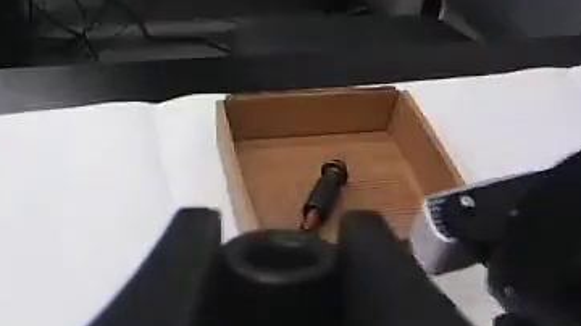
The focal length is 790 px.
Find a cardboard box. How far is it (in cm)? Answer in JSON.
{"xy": [278, 136], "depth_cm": 62.5}
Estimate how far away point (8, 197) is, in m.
0.547
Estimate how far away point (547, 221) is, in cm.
24.7
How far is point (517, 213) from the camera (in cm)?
26.8
